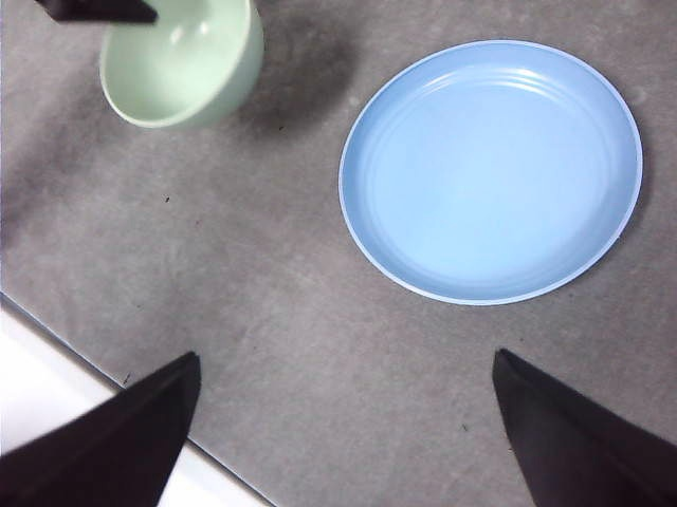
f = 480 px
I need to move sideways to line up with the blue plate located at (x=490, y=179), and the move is 10 cm right.
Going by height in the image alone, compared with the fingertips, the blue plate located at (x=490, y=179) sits higher.
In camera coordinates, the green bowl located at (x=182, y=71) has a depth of 40 cm.
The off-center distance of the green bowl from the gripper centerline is 14 cm left.
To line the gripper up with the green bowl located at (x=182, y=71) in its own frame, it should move 14 cm left and 7 cm up.
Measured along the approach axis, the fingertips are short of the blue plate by 24 cm.
